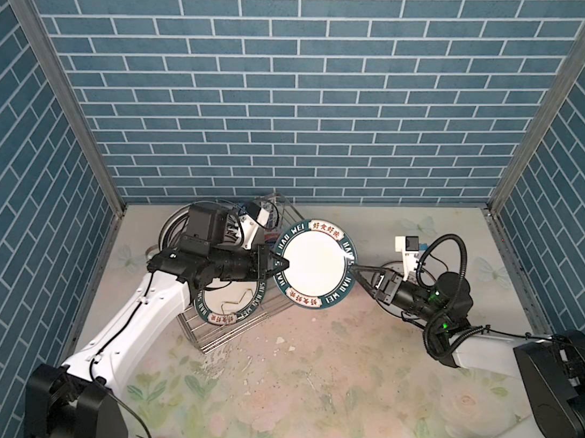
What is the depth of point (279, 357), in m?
0.926
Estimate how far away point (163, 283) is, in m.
0.551
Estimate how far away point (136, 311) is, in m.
0.506
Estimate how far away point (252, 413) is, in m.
0.852
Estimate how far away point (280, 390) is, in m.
0.875
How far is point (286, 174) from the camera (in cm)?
117.7
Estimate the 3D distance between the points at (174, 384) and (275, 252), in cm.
39.6
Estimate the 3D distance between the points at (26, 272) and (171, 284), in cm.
48.7
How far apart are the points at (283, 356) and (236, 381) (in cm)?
12.1
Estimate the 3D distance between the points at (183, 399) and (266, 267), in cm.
38.7
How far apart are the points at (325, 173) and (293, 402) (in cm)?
64.7
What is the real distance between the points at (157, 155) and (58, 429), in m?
0.836
